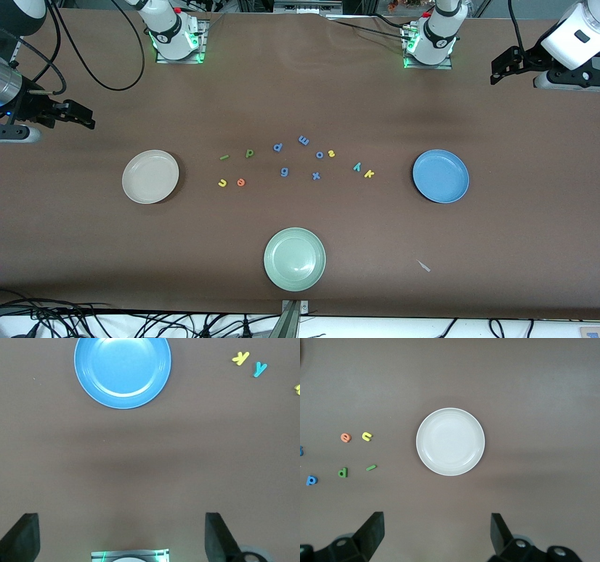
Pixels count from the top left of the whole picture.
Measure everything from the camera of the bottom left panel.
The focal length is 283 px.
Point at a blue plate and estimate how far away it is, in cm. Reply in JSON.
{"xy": [122, 360], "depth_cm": 58.9}
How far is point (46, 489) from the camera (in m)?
0.659
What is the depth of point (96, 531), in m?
0.684
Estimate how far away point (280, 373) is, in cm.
60.5
